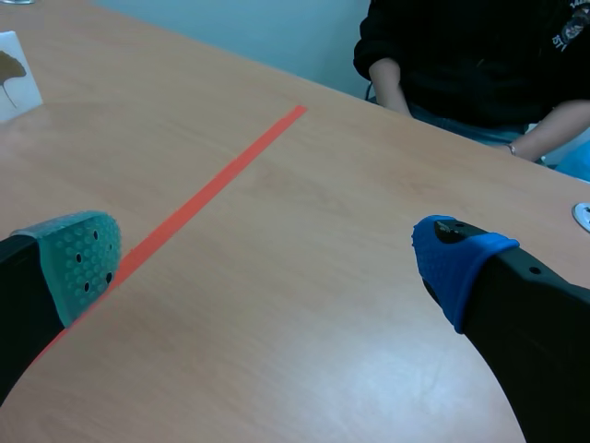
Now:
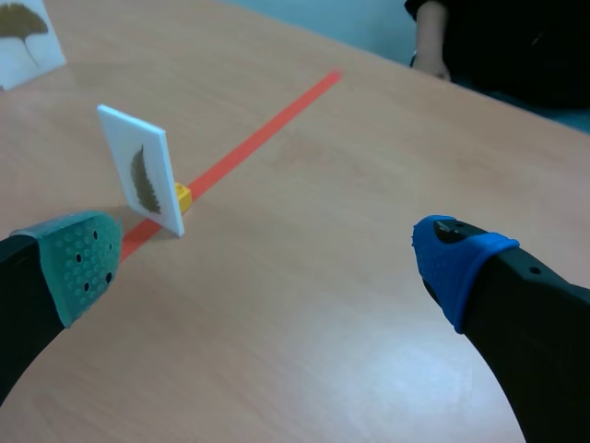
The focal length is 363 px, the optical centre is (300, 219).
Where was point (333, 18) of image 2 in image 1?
[294, 54]
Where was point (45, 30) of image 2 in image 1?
[23, 74]
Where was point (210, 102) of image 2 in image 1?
[186, 138]
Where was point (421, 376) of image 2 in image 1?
[390, 374]
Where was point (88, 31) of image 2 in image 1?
[63, 72]
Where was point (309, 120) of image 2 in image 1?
[278, 152]
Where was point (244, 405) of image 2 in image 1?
[235, 412]
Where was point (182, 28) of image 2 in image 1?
[155, 67]
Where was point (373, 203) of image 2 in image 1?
[340, 225]
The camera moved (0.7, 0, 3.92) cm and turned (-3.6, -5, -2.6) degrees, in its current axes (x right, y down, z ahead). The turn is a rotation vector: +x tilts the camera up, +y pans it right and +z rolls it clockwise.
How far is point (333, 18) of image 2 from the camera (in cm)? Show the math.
Match in image 1: (294, 54)
Lens distortion: small
Corrected for the turn = (294, 54) rotated by (3.6, 5, 2.6) degrees = (334, 26)
Parallax in y = 26 - 18 = 8 px, too small to triangulate
Depth by eye ≈ 100.3 cm
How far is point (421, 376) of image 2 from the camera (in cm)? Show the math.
Match in image 1: (390, 374)
Lens distortion: small
Corrected for the turn = (390, 374) rotated by (3.6, 5, 2.6) degrees = (415, 356)
Parallax in y = 356 - 376 = -20 px
Pixels from centre = 356 - 219 = 137 px
Depth = (focal length · move down - pixels from centre · move ahead) / parallax = (363 · 0 - 137 · 3.92) / (-20) = (0 - 537.04) / (-20) = -537.04 / (-20) = 26.9 cm
